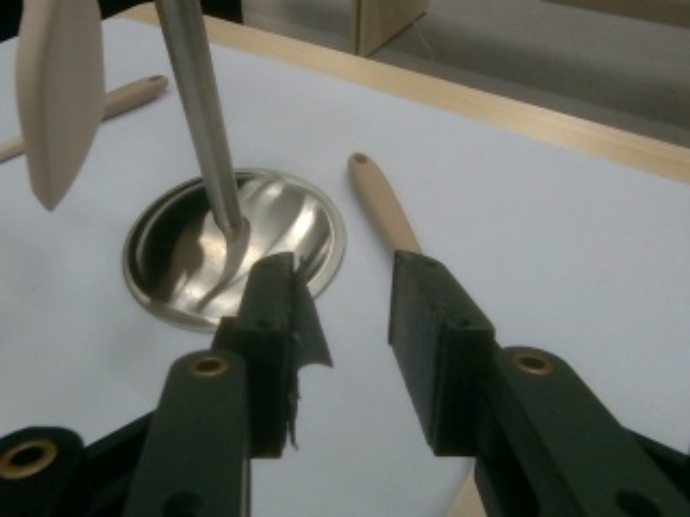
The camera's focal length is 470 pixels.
point (617, 119)–the handle near (380, 199) distance: 60 inches
point (581, 98) camera distance: 64 inches
depth at the handle near (380, 199): 13 inches
point (581, 98) → point (667, 334) length: 62 inches
lens-to-point (471, 102) distance: 18 inches
Euclidean point (615, 85)–point (3, 65): 71 inches
